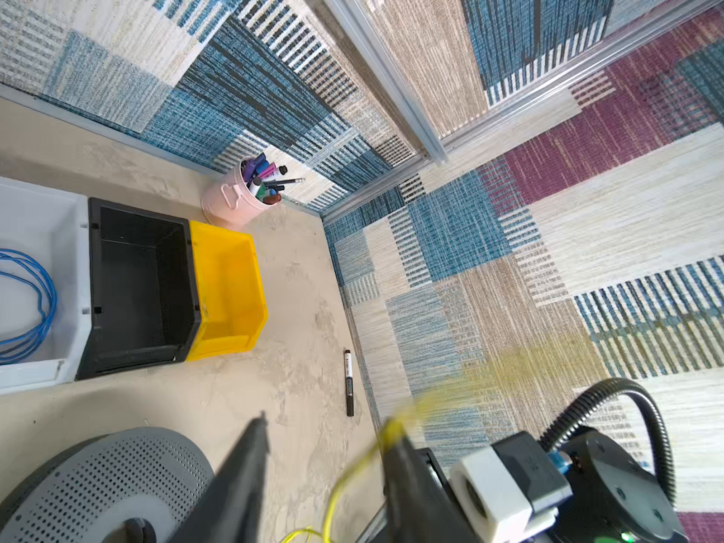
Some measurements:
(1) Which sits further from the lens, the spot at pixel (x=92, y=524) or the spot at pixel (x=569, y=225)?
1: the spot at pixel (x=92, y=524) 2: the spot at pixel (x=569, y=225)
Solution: 2
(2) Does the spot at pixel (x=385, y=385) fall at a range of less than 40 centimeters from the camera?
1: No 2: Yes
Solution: 1
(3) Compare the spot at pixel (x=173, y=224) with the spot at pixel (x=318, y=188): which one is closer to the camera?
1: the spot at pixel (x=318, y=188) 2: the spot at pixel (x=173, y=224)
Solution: 2
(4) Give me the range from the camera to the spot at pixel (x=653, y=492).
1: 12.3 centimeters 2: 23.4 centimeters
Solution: 2
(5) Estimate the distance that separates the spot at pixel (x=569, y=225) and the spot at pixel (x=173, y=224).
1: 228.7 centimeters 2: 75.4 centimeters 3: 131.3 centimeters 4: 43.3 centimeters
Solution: 2
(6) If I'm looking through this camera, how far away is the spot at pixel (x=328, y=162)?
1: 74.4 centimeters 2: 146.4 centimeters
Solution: 1
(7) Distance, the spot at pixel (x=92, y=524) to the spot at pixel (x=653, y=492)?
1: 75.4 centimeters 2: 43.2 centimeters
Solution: 2
